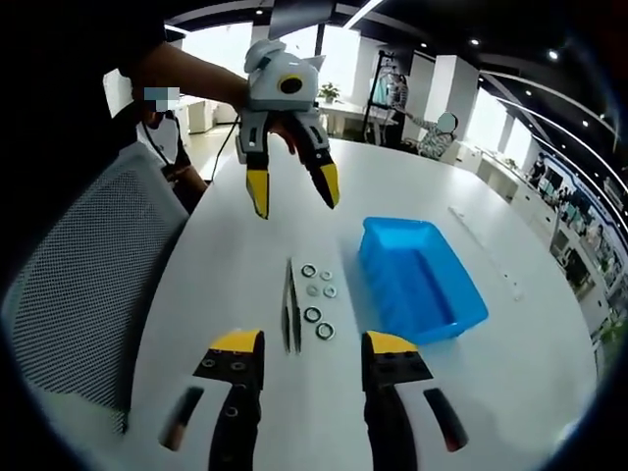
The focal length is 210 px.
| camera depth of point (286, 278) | 0.239m. |
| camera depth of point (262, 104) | 0.187m. |
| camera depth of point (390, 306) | 0.190m. |
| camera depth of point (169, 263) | 0.223m. |
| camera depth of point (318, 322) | 0.202m. |
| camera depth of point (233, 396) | 0.053m. |
